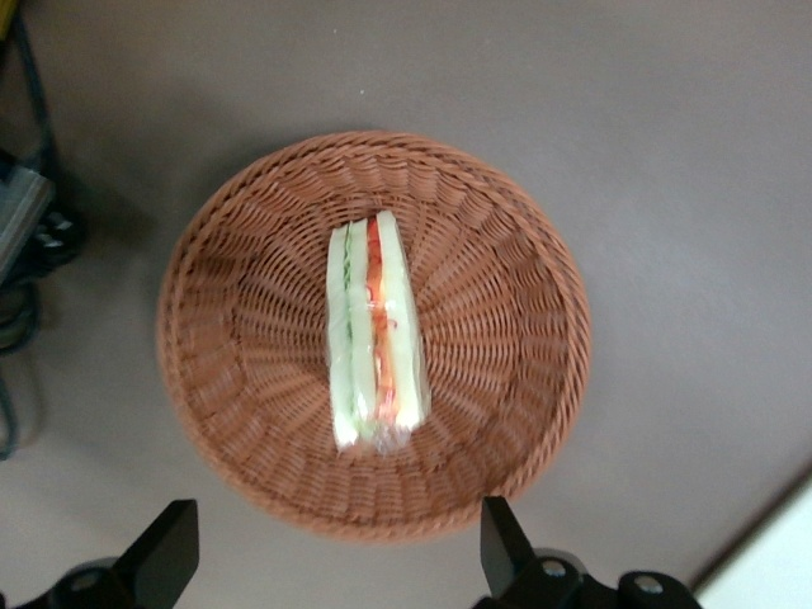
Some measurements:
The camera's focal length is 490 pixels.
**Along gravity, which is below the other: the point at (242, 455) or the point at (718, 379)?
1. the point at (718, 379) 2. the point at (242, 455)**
1

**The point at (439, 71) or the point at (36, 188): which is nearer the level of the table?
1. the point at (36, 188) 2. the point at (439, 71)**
2

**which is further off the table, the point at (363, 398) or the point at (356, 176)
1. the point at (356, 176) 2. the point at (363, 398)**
2

